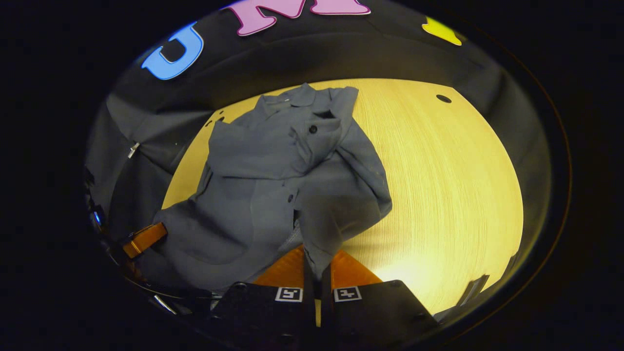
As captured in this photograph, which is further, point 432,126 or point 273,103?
point 273,103

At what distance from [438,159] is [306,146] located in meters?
0.242

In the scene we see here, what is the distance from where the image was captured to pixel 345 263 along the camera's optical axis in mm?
102

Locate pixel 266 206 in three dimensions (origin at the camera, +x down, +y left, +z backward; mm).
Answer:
(52, 79, -253)

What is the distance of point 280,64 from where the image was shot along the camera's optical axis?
372 millimetres

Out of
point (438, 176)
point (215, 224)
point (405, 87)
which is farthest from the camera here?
point (405, 87)

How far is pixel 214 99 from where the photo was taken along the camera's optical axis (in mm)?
519

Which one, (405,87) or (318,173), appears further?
(405,87)

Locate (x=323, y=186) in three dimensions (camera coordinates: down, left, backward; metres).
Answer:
(0.012, -0.017, -0.242)

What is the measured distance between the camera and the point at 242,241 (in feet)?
0.752

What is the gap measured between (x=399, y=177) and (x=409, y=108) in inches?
9.58

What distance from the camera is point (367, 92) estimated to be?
380 millimetres

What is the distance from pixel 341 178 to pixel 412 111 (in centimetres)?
28.3

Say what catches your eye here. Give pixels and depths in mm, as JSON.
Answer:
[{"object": "garment", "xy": [273, 180], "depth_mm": 277}]

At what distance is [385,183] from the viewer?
8.52 inches

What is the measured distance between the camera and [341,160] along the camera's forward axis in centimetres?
26.1

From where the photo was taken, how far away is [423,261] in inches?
5.84

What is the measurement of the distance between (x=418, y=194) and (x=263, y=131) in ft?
1.243
